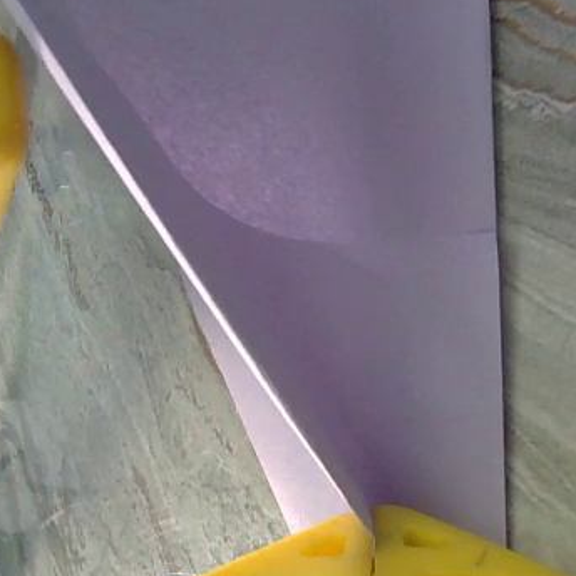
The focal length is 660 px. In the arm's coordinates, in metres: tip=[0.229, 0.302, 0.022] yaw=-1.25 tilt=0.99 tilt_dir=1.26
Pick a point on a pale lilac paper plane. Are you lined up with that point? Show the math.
Pale lilac paper plane: at (272, 56)
Spot straight below the gripper: (414, 531)
Error right in the image: about -0.008 m
Error up in the image: about 0.072 m
Image right, in the arm's axes = (cos(yaw), sin(yaw)) = (cos(-1.25), sin(-1.25)) = (0.315, -0.949)
Image up, in the arm's axes = (-sin(yaw), cos(yaw)) = (0.949, 0.315)
Move = error right * image right + error up * image up = -0.008 * (0.315, -0.949) + 0.072 * (0.949, 0.315) = (0.066, 0.030) m
Target = tip + move = (0.229, 0.302) + (0.066, 0.030) = (0.295, 0.332) m
Distance to move = sqrt(0.066^2 + 0.030^2) = 0.072 m
Lined up (within 0.02 m)? 0.072 >= 0.02, so no
